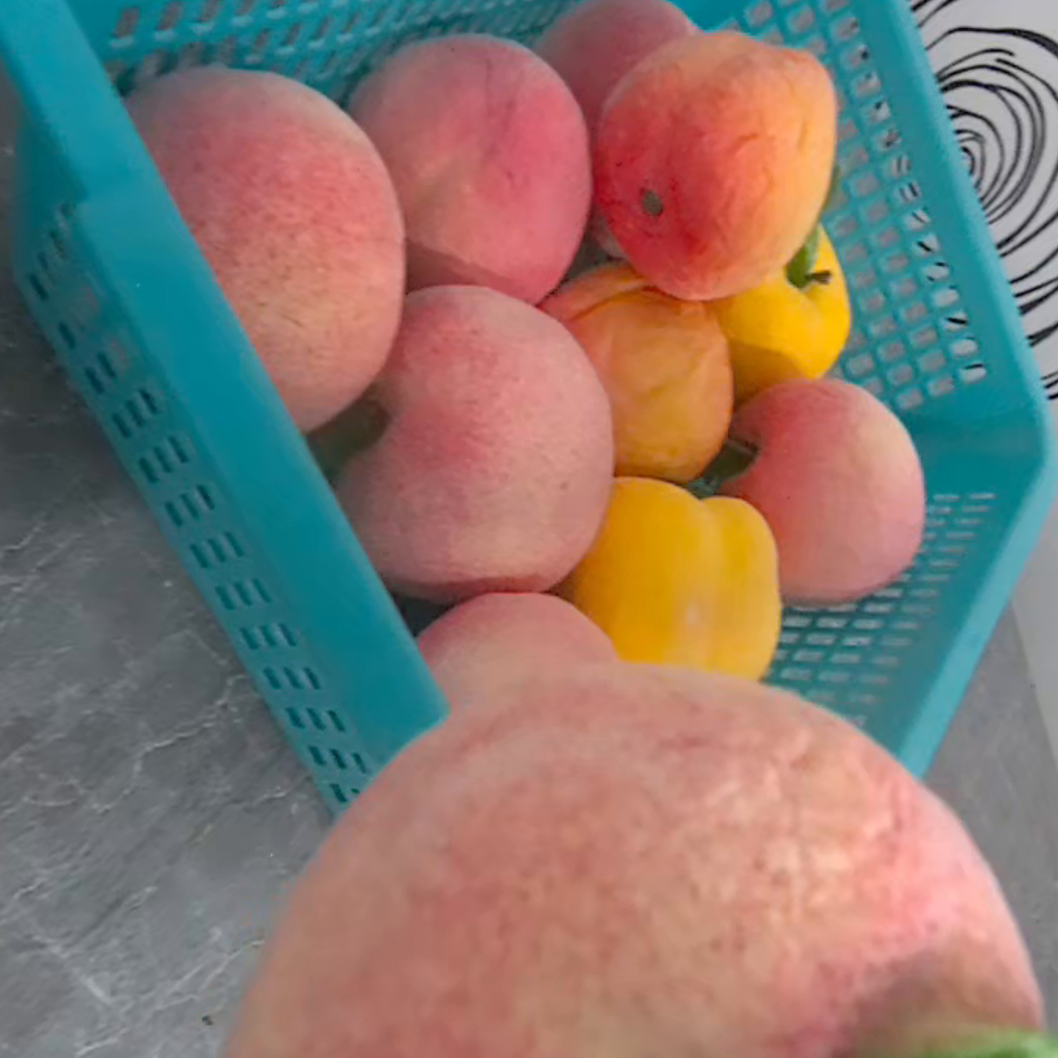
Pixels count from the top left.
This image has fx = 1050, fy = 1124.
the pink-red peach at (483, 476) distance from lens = 25cm
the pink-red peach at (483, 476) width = 6cm
